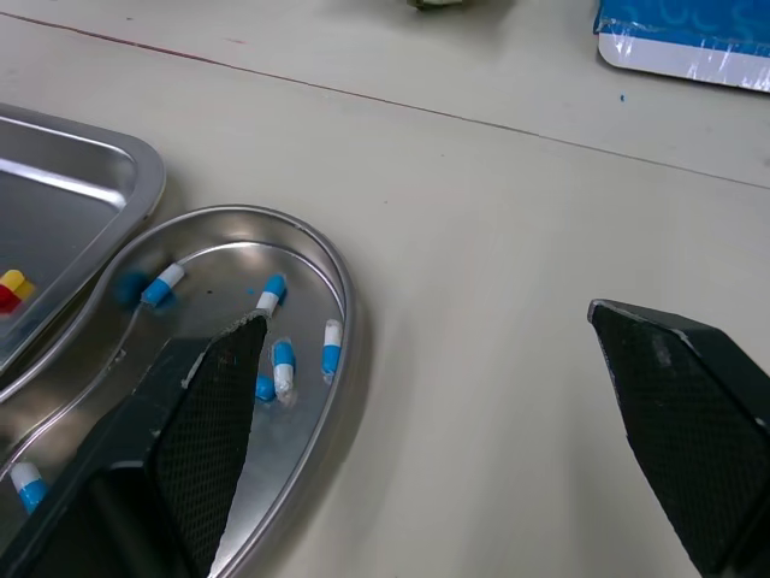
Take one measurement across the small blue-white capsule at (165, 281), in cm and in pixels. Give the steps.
Physical size ≈ 2.1 cm
Edge pixels: (145, 302), (181, 267)
Size in the image = √((181 − 145)² + (302 − 267)²) = 50 px
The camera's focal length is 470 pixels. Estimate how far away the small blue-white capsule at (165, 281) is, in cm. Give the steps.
Depth = focal length × physical size / size in the image = 470 × 2.1 / 50 = 19.7 cm
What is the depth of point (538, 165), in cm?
25.5
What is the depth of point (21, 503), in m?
0.155
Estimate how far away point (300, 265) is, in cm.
20.3
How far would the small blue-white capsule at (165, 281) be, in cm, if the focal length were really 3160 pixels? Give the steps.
Depth = focal length × physical size / size in the image = 3160 × 2.1 / 50 = 132.7 cm
